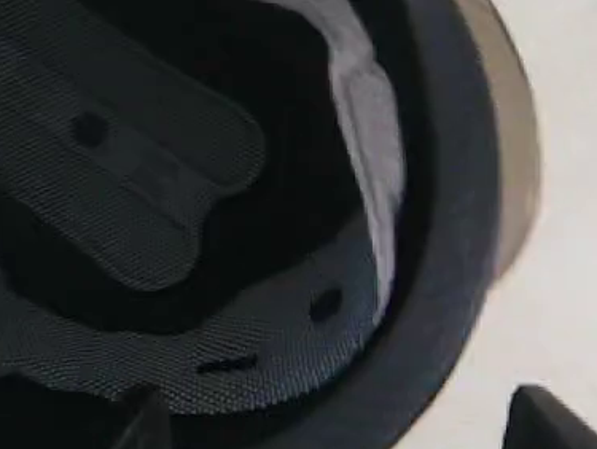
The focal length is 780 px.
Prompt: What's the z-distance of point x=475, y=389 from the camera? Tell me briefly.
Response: The estimated depth of point x=475, y=389 from the camera is 35.7 centimeters.

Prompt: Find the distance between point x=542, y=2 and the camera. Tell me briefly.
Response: Seen from the camera, point x=542, y=2 lies at a depth of 35.0 centimeters.

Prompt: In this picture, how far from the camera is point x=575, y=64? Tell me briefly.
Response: The distance from the camera to point x=575, y=64 is 35.5 centimeters.

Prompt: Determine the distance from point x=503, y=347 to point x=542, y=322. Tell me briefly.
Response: The vector from point x=503, y=347 to point x=542, y=322 has a length of 2.2 centimeters.

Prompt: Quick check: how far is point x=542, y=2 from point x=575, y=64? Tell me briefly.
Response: Point x=542, y=2 and point x=575, y=64 are 3.2 centimeters apart.

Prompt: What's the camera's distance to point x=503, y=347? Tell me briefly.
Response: Seen from the camera, point x=503, y=347 lies at a depth of 35.8 centimeters.

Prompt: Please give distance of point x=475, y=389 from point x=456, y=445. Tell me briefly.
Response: The 3D distance between point x=475, y=389 and point x=456, y=445 comes to 2.7 centimeters.

